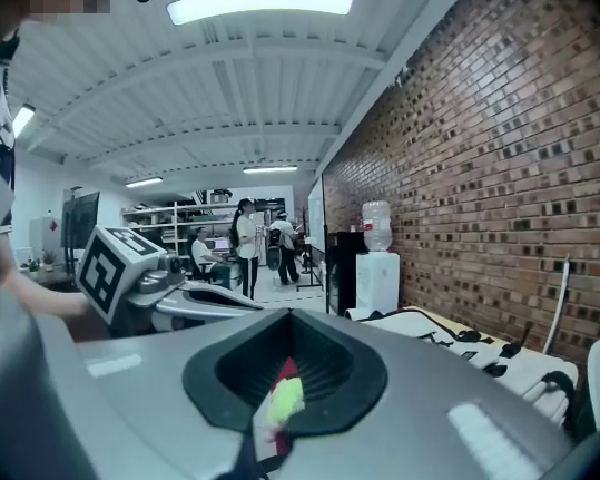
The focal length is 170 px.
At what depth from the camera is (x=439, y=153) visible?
87.9 cm

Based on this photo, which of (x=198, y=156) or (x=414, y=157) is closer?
(x=414, y=157)

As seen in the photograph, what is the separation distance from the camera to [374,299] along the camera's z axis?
4.288 feet

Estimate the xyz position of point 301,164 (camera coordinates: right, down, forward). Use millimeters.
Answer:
(39, -1920, 4009)

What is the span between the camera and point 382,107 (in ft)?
4.354

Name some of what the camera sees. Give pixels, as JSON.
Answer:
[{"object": "small yellow-green charm", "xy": [286, 398]}]

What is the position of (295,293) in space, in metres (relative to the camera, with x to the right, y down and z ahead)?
(-0.072, 0.920, 2.835)

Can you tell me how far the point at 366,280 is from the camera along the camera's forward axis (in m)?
1.387

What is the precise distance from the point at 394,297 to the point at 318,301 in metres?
1.345

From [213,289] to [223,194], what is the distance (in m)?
4.208

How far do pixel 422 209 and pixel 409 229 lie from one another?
222mm

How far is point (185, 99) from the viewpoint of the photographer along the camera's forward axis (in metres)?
1.481

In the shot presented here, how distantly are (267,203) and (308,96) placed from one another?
117.19 inches

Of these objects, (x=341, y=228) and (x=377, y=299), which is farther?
(x=341, y=228)

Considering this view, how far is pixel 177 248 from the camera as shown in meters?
3.541

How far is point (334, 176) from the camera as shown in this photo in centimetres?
293.9

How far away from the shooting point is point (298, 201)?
176.32 inches

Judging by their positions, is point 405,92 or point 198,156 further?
point 198,156
